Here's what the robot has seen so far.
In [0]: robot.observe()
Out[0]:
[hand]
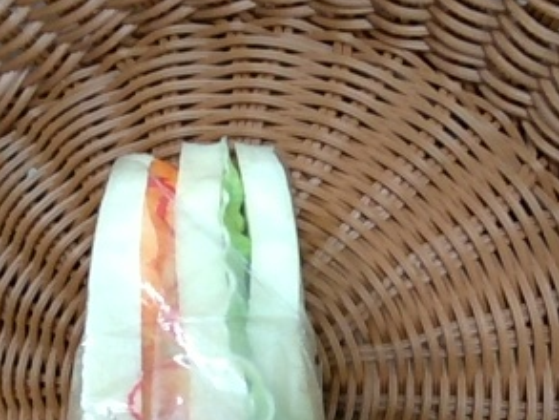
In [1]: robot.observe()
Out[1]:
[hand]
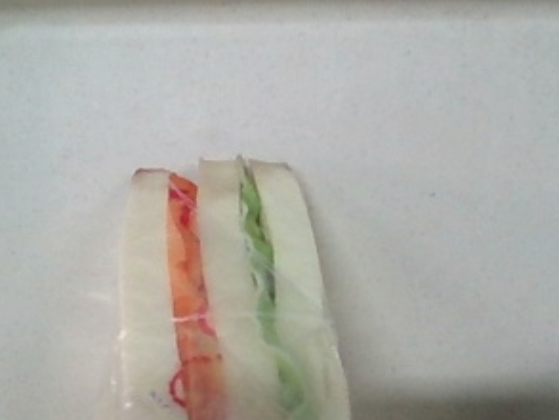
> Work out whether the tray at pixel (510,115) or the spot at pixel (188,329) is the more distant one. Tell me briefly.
Looks like the tray at pixel (510,115).
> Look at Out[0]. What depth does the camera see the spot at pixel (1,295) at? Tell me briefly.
Roughly 23.5 cm from the viewpoint.
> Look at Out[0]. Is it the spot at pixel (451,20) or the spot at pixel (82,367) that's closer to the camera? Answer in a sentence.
The spot at pixel (82,367) is nearer the lens.
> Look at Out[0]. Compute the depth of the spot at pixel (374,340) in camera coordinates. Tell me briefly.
21.9 cm or so.
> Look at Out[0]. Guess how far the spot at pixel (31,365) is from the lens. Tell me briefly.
23.3 cm or so.
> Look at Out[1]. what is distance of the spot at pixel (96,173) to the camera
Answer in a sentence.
I'd say 22.2 cm.
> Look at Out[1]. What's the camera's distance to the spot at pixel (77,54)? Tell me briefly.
Somewhere near 22.5 cm.
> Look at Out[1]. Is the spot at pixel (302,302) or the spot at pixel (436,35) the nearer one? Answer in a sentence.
The spot at pixel (302,302) is closer to the camera.
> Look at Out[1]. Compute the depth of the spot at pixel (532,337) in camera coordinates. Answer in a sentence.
I'd estimate 21.0 cm.
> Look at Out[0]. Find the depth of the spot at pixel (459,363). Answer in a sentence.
The spot at pixel (459,363) sits about 21.5 cm away.
